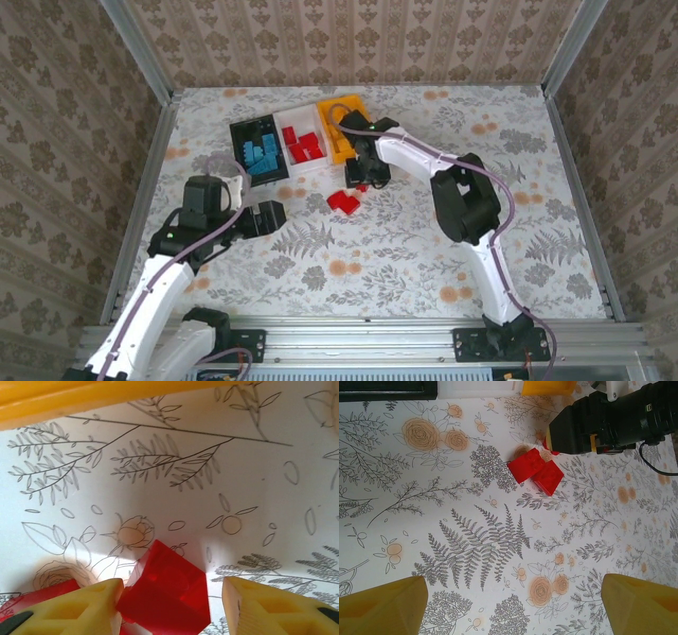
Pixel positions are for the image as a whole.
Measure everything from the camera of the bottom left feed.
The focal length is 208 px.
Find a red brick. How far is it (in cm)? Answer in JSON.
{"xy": [159, 574], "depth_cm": 8.1}
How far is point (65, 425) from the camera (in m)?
0.09
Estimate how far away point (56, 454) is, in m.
0.10
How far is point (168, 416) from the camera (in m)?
0.09
